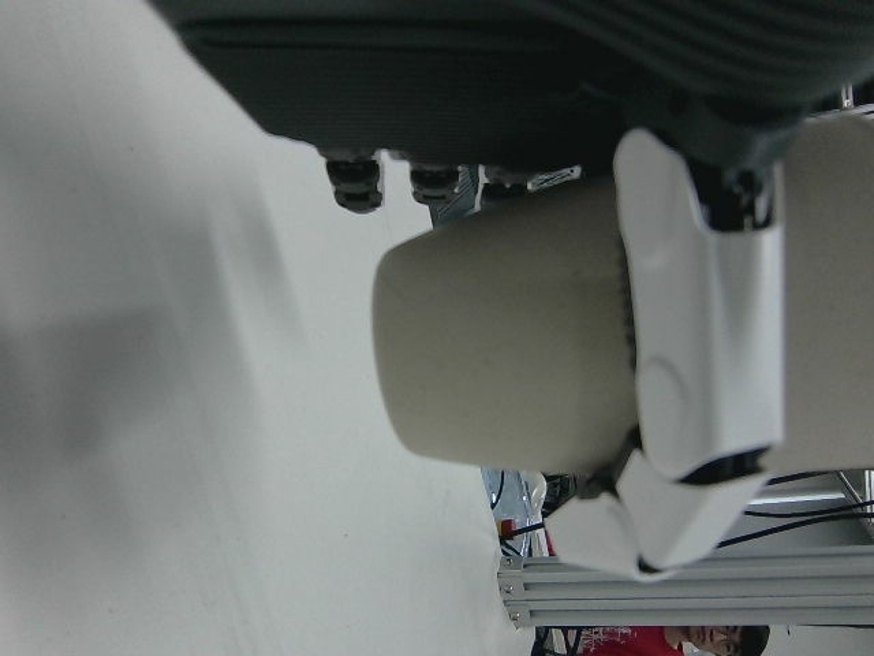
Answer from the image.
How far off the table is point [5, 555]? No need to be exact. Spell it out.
Zero centimetres.
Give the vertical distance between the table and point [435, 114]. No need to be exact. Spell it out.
Fourteen centimetres.
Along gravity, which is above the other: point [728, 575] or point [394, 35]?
Point [728, 575].
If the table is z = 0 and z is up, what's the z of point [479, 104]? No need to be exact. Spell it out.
Fifteen centimetres.
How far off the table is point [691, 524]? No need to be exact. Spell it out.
Seventeen centimetres.
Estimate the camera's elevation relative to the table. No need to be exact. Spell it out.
Seventeen centimetres.
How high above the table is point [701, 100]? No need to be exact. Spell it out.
Eighteen centimetres.
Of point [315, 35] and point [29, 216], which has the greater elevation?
Point [315, 35].
